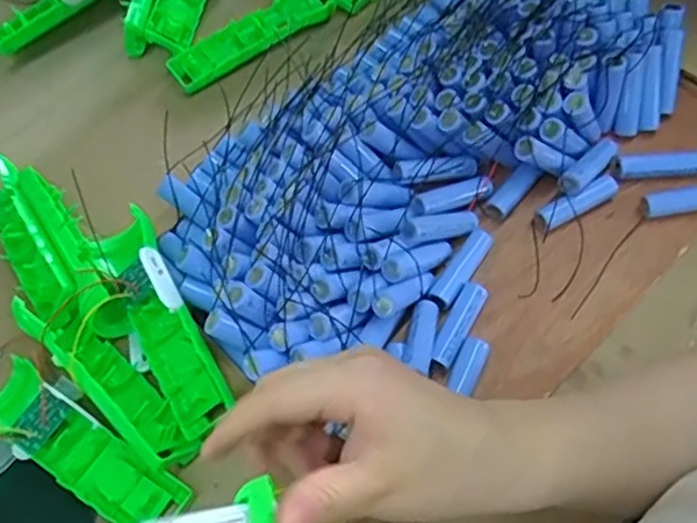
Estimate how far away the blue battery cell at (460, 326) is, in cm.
49.5
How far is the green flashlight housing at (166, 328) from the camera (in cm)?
47.7
